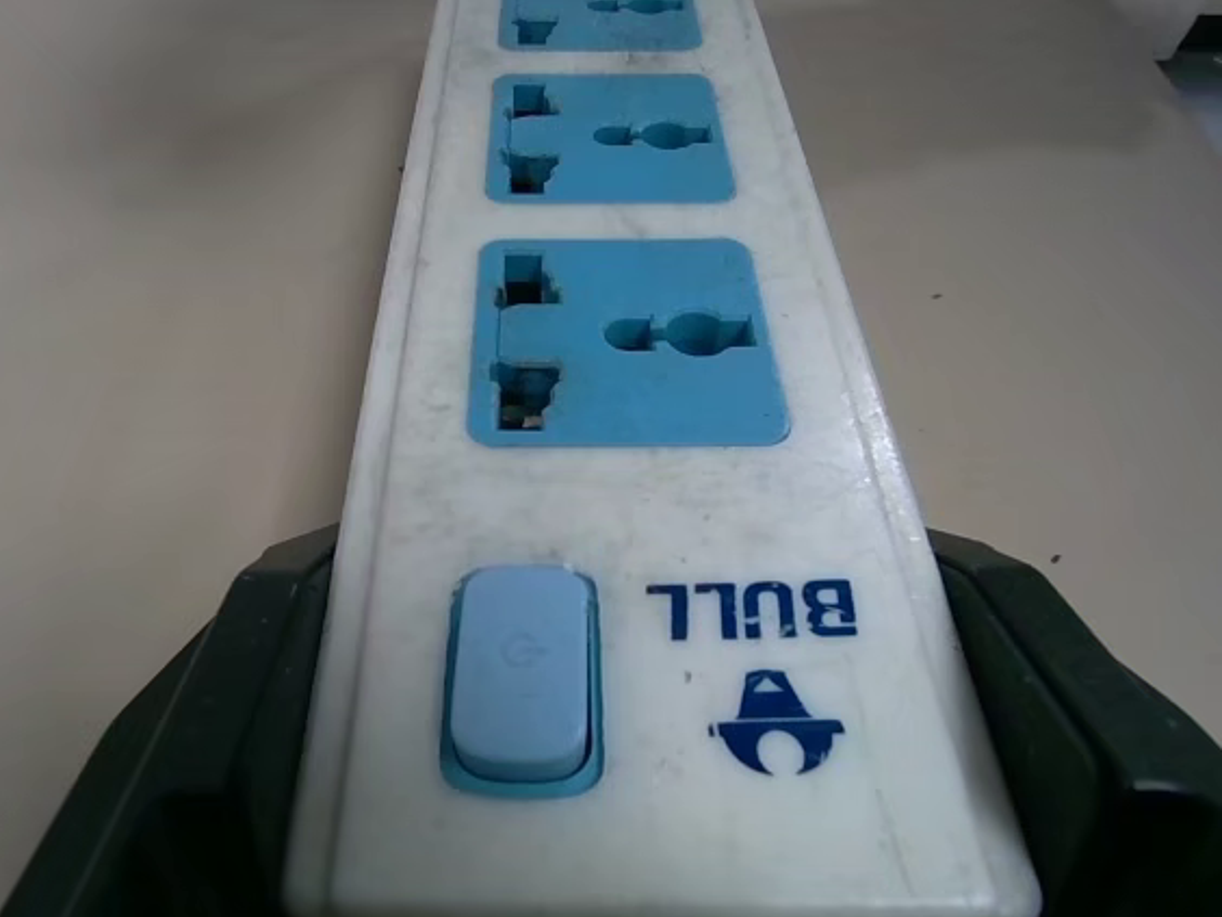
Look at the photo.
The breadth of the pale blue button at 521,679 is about 1.1 cm.
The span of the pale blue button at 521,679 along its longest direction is 1.7 cm.
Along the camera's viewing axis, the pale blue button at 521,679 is 6.7 cm out.
